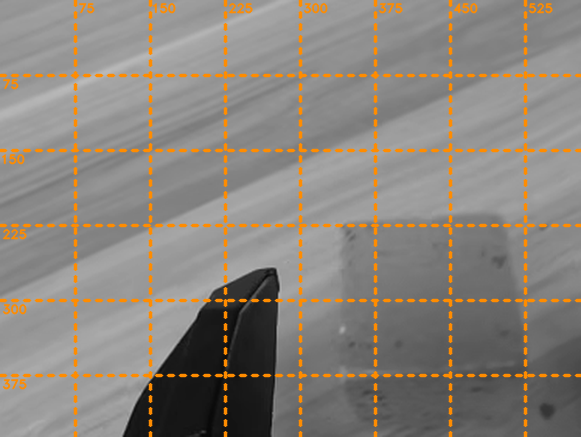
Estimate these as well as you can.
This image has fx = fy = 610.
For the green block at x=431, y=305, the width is 4.0 centimetres.
